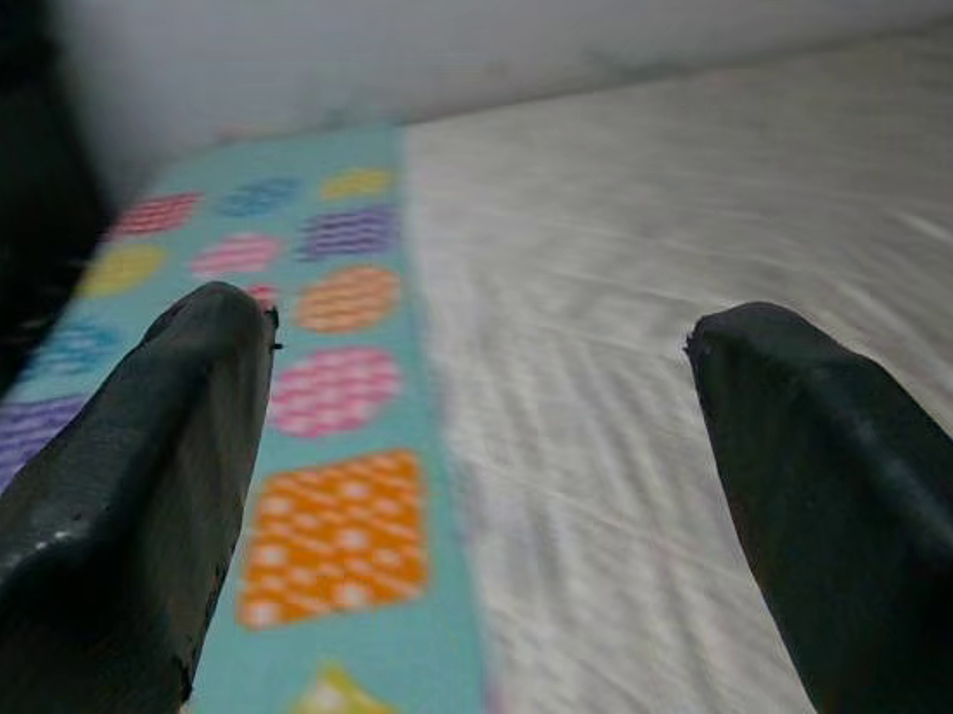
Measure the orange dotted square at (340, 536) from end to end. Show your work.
Actual size: about 13.6 cm
Opposite edges: (244, 555), (421, 522)
Apparent size = sqrt((421 - 244)^2 + (555 - 522)^2) = 180 px
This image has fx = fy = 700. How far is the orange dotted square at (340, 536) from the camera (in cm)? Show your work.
Distance = focal length * actual size / apparent size = 700 * 13.6 / 180 = 52.9 cm
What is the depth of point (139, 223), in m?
1.09
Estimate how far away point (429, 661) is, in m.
0.44
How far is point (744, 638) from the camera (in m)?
0.42
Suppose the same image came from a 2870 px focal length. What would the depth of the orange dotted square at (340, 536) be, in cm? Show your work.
Distance = focal length * actual size / apparent size = 2870 * 13.6 / 180 = 216.8 cm
